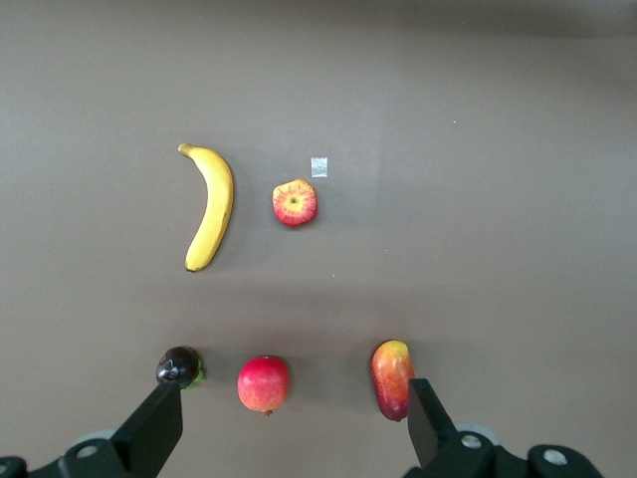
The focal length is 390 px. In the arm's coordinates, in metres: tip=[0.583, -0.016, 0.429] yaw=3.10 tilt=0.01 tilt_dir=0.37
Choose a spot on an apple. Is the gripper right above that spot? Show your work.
Apple: pixel (295, 201)
Where the gripper would land: (317, 257)
Offset right in the picture ≈ -0.029 m
Offset up in the picture ≈ 0.086 m
Picture right, in the arm's axes = (cos(yaw), sin(yaw)) = (cos(3.10), sin(3.10)) = (-0.999, 0.042)
Picture up, in the arm's axes = (-sin(yaw), cos(yaw)) = (-0.042, -0.999)
Move = offset right * picture right + offset up * picture up = -0.029 * (-0.999, 0.042) + 0.086 * (-0.042, -0.999) = (0.025, -0.087) m
New position = tip + move = (0.583, -0.016) + (0.025, -0.087) = (0.608, -0.103) m
Length of the move = sqrt(0.025^2 + (-0.087)^2) = 0.091 m
Lined up (within 0.02 m)? 0.091 >= 0.02, so no
